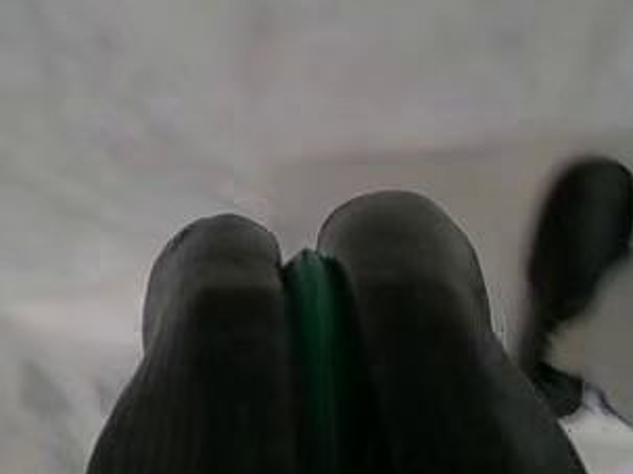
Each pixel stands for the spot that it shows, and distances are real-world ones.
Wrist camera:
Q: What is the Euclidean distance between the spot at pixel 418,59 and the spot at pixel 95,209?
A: About 0.269 meters
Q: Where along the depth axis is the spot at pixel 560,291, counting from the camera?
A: About 0.596 meters
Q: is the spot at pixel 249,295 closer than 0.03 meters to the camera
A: No
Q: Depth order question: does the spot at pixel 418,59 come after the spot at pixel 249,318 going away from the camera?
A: Yes
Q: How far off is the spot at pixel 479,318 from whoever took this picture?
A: About 0.075 meters
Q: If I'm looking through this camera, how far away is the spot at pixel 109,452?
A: About 0.065 meters
